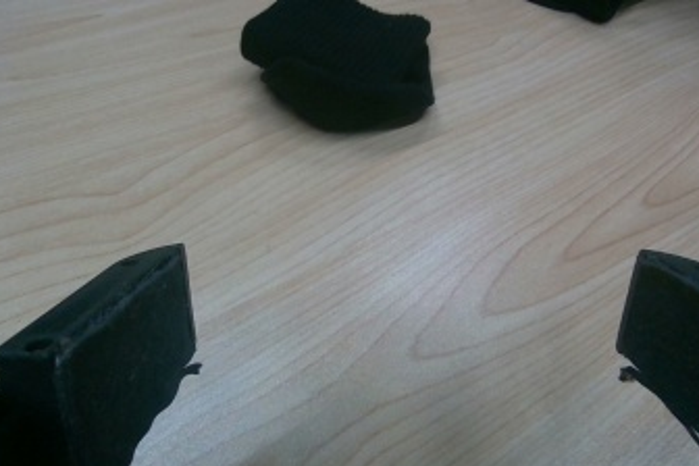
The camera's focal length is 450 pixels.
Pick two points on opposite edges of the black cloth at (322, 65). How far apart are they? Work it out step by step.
Actual size ≈ 8.2 cm
Endpoints: (259, 65), (427, 65)
Size in pixels = 427 - 259 = 168 px
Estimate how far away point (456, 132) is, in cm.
20.6
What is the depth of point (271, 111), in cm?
21.1
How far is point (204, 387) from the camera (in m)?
0.127
